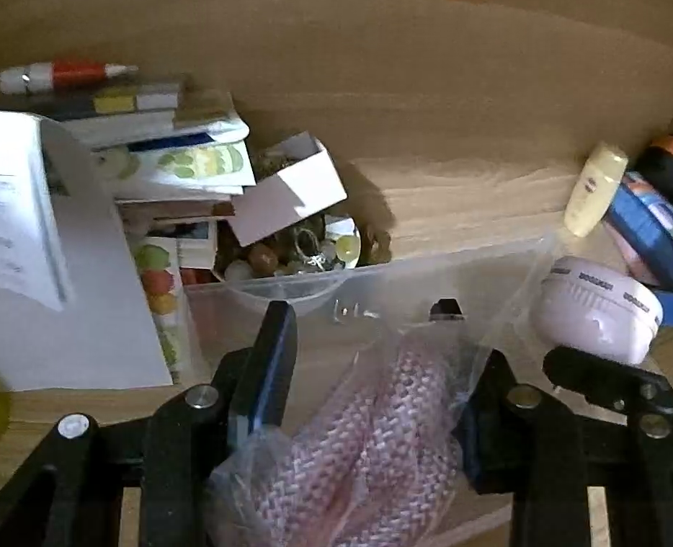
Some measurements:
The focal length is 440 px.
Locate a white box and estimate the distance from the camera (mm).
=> (294, 189), 255 mm
